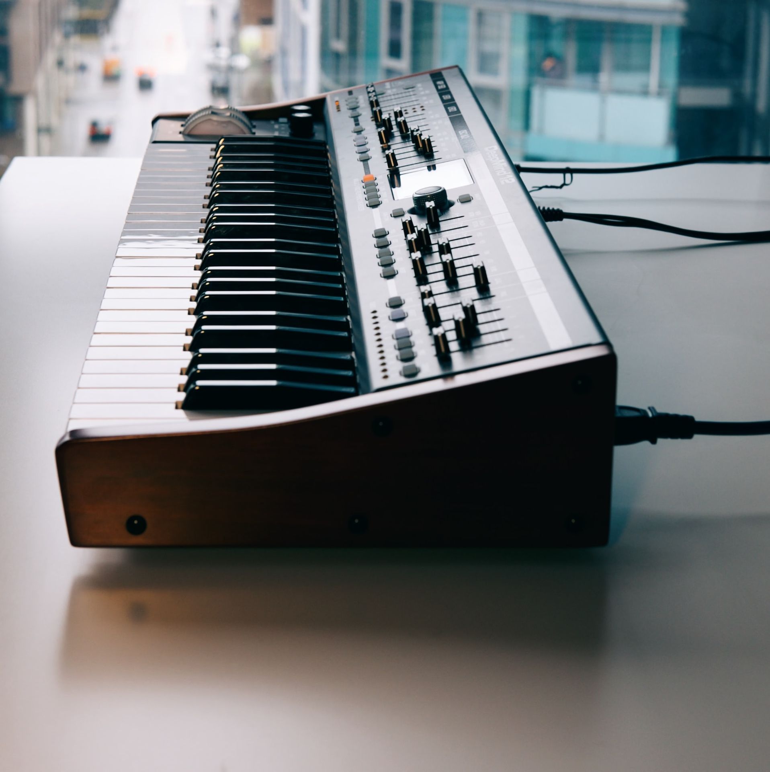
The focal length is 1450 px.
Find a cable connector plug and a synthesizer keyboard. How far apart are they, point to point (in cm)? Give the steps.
Cable connector plug: at (650, 425), depth ≈ 78.9 cm
Synthesizer keyboard: at (338, 337), depth ≈ 81.0 cm
Difference across the image ≈ 17.8 cm
Depth difference = 81.0 − 78.9 = 2.1 cm
Distance = √(difference across the image² + depth difference²) = √(17.8² + 2.1²) = 17.9 cm
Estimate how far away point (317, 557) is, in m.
0.771
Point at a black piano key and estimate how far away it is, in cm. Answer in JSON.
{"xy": [259, 395], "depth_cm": 75.6}
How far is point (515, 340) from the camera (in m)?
0.723
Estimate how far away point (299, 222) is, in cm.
96.0
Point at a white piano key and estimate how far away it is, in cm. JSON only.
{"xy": [113, 422], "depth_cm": 73.8}
